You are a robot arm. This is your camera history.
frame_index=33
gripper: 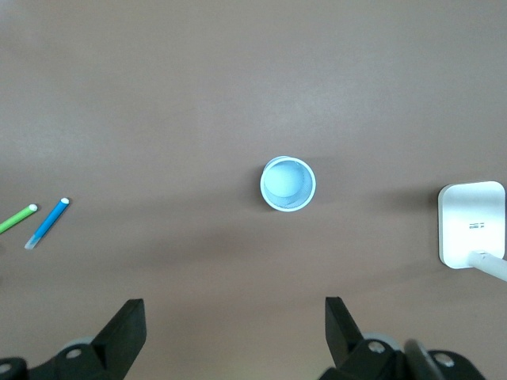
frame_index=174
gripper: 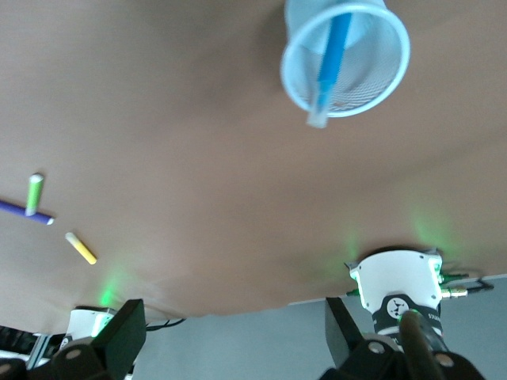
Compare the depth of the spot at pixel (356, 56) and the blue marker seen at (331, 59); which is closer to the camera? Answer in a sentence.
That's the blue marker seen at (331, 59).
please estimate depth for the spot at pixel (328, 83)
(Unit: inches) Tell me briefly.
Around 9.7 inches.
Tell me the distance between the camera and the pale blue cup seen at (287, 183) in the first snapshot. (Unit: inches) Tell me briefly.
About 23.3 inches from the camera.
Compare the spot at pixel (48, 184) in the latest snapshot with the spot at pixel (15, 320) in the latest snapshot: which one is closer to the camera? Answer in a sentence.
The spot at pixel (48, 184) in the latest snapshot is closest.
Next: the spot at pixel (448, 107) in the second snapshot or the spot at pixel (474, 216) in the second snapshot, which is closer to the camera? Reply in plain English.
Going with the spot at pixel (448, 107) in the second snapshot.
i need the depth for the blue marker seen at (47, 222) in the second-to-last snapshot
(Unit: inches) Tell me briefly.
Roughly 23.7 inches from the viewpoint.
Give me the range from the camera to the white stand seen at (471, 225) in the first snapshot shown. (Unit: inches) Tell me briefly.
Roughly 22.9 inches.
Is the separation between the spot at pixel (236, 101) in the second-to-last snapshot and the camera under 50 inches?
yes
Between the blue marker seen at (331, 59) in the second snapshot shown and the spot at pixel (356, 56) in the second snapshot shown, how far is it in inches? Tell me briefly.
Around 2.2 inches.
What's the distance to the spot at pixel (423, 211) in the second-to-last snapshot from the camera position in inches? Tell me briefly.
Roughly 23.6 inches from the viewpoint.
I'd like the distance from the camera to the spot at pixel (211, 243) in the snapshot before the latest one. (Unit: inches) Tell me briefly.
24.3 inches.
